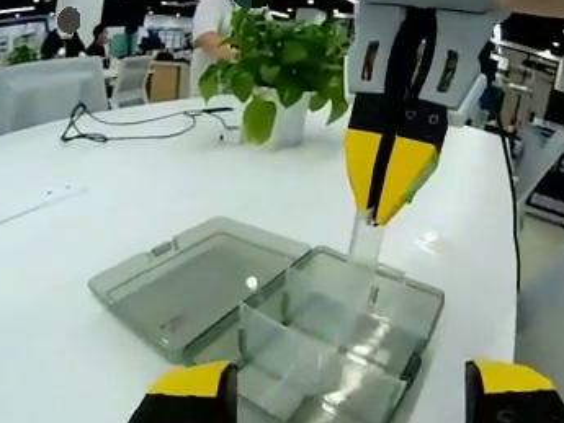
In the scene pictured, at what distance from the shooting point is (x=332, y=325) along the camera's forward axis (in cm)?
26.5

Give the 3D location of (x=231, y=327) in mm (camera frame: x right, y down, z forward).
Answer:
(-35, 74, 214)

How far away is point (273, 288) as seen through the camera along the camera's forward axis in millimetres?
249

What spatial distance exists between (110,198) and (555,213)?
323.4cm

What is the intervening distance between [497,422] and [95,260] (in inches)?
13.83

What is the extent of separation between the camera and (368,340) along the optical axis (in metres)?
0.25

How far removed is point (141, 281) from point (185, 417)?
0.20 m

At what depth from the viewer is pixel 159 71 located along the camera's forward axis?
402.1cm

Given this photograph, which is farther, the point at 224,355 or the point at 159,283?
the point at 159,283

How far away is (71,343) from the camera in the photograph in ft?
0.71

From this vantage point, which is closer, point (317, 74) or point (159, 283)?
point (159, 283)

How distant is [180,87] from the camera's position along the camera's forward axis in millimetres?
4248

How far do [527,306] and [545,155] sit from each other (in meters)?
1.23

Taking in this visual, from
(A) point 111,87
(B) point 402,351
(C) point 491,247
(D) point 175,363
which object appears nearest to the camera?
(D) point 175,363

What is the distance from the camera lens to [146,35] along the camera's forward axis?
4446 millimetres

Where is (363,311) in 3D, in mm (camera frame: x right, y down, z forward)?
(67, 85, 278)

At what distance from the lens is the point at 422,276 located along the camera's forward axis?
1.101ft

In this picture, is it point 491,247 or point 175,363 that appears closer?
point 175,363

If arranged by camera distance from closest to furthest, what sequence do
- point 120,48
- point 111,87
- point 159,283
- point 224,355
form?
point 224,355 → point 159,283 → point 111,87 → point 120,48

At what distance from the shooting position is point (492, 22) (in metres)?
0.14

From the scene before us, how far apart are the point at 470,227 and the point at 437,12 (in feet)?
1.26

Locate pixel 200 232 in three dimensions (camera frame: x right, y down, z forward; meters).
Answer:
(-0.080, 0.020, 0.330)

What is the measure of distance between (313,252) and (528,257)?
7.254 ft
